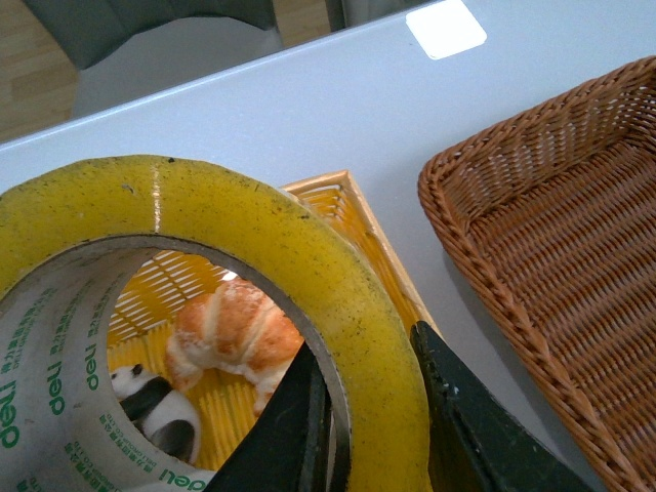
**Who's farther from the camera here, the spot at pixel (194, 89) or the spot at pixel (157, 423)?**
the spot at pixel (194, 89)

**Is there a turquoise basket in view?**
no

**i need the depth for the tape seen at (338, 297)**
about 73mm

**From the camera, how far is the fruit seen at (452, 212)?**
I can't tell, because I don't see any fruit.

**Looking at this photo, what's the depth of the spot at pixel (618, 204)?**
about 331mm

